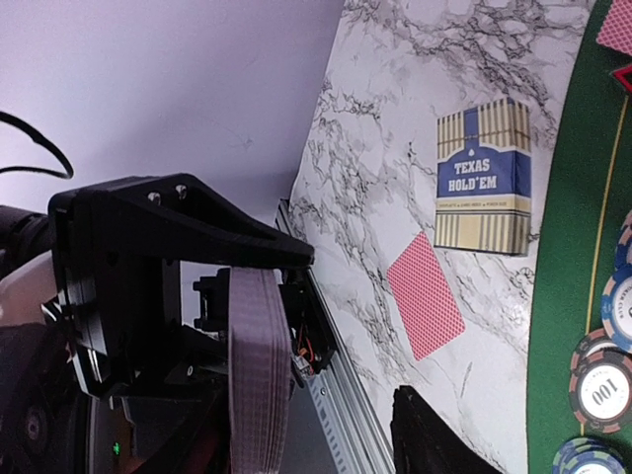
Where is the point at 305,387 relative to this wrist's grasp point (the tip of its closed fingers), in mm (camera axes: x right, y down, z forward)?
(-5, 170, 368)

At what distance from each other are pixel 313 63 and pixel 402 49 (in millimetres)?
232

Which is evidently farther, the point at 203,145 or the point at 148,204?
the point at 203,145

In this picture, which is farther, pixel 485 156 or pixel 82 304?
pixel 485 156

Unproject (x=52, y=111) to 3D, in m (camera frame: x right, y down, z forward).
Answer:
(-0.396, -0.191, 0.401)

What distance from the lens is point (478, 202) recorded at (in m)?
0.183

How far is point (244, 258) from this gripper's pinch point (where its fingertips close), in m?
0.054

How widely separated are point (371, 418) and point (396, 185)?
229 millimetres

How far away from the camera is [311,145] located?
0.493 m

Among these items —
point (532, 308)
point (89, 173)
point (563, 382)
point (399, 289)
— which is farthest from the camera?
point (89, 173)

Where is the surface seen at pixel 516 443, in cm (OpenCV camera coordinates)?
(12.6, 12.6, 15.1)

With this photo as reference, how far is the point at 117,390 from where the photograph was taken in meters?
0.136

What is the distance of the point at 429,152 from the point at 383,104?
92 millimetres

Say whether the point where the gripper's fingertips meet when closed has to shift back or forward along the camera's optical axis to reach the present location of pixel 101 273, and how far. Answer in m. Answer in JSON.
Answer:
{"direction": "forward", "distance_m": 0.018}

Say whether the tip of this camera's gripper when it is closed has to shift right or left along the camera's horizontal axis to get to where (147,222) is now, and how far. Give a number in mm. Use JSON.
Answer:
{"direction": "left", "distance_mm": 55}

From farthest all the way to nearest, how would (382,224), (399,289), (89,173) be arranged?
(89,173) > (382,224) > (399,289)

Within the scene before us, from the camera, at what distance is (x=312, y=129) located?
49.1 centimetres

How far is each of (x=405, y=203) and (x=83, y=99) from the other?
47.7 cm

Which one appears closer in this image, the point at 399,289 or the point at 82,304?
the point at 82,304

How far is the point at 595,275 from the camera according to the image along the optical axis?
12.4 centimetres

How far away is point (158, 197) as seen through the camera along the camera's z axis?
122 millimetres

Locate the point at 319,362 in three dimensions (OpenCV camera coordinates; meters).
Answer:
(0.014, 0.161, 0.409)

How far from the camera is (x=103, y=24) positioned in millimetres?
355

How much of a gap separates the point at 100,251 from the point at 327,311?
335 millimetres

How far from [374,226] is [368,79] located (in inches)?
6.41

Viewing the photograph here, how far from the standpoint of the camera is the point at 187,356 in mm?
159

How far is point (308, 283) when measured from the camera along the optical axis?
46.5 centimetres
